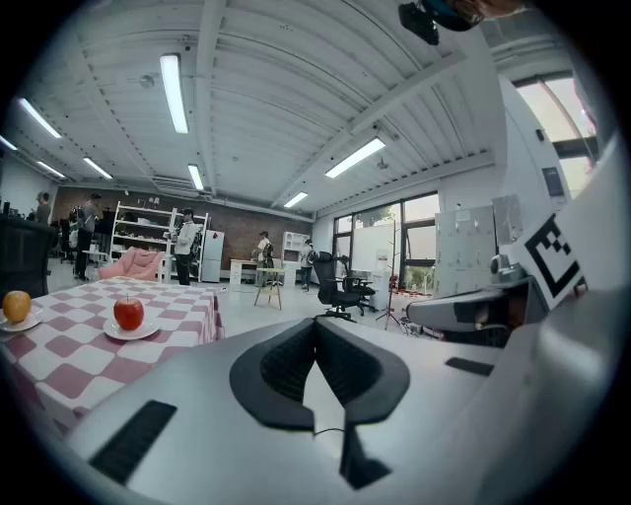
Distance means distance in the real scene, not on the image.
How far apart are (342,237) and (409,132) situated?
3497 millimetres

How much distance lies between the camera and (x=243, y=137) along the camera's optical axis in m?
2.021

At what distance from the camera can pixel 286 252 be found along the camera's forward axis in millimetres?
5408

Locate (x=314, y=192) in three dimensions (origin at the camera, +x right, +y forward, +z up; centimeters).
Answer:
(1.5, 413.9, 160.3)

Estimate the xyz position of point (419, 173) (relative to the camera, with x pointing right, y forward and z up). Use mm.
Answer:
(2235, 2560, 1591)

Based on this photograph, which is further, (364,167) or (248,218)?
(248,218)

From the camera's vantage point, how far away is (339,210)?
490.8 centimetres

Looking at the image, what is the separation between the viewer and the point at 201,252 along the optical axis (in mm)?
3539

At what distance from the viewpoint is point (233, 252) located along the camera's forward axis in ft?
14.493

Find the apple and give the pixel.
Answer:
[129, 313]

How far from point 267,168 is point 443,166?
3635 millimetres

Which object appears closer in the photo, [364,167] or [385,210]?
[364,167]

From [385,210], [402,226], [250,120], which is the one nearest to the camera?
[250,120]

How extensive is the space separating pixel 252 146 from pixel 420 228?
380.5cm

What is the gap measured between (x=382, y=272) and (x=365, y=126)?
250.1cm

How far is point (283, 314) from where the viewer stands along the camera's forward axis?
2310 millimetres

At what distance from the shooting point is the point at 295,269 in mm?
5154

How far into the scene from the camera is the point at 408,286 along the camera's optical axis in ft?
9.800
